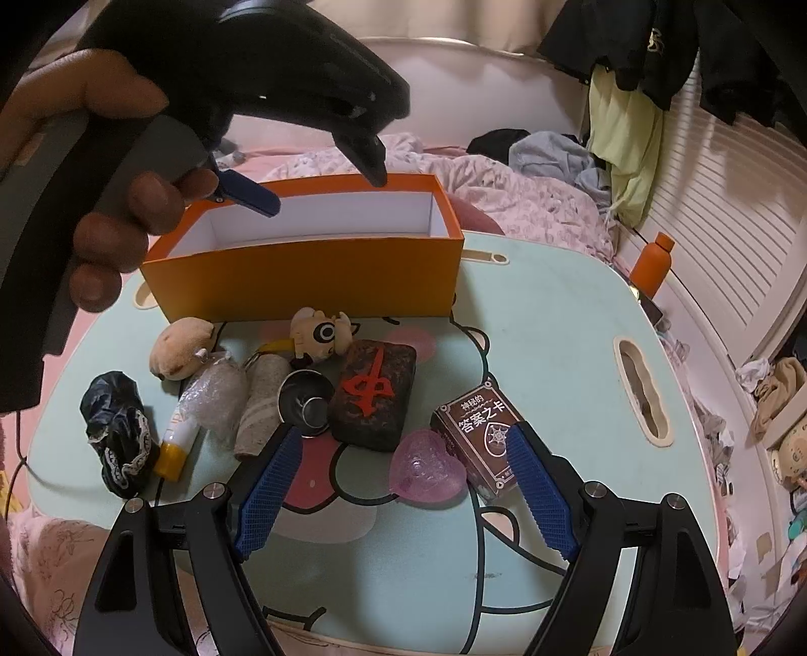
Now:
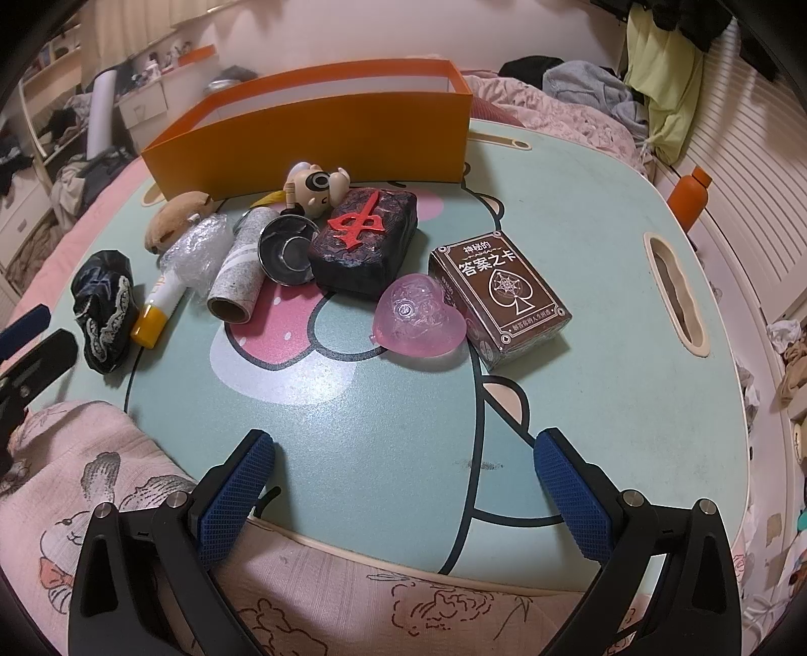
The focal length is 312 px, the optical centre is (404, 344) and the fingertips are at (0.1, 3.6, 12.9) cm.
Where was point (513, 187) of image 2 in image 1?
[496, 314]
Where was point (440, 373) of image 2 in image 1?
[446, 510]
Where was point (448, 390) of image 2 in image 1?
[454, 523]
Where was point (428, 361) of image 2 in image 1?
[437, 503]
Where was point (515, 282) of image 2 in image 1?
[505, 432]
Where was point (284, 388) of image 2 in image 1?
[316, 530]
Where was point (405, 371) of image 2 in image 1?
[417, 511]
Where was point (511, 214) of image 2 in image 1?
[496, 347]
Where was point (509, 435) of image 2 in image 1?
[504, 550]
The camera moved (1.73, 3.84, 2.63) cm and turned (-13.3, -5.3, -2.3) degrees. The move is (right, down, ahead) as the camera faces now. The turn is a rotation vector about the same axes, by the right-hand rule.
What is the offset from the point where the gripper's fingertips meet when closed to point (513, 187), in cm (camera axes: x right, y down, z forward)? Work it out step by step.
Match in image 1: (496, 314)
Lens distortion: too large to triangulate
Depth ≈ 18.9 cm
Right of the camera ≈ 7.7 cm
Down from the camera ≈ -11.0 cm
From the fingertips = (right, down, depth) − fingertips = (7.7, -11.0, 18.9) − (0.1, 3.6, 12.9) = (7.6, -14.6, 6.0) cm
If I closed now, would that point be between the fingertips? no
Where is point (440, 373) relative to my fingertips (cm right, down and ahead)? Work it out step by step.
Match in image 1: (446, 510)
Lens distortion: too large to triangulate
Depth ≈ 12.6 cm
Right of the camera = (x − centre x) × depth ÷ focal length = (440 − 404) × 12.6 ÷ 312 = 1.5 cm
Down from the camera = (y − centre y) × depth ÷ focal length = (373 − 344) × 12.6 ÷ 312 = 1.2 cm
From the fingertips = (right, down, depth) − fingertips = (1.5, 1.2, 12.6) − (0.1, 3.6, 12.9) = (1.4, -2.4, -0.3) cm
If I closed now, would that point be between the fingertips? no
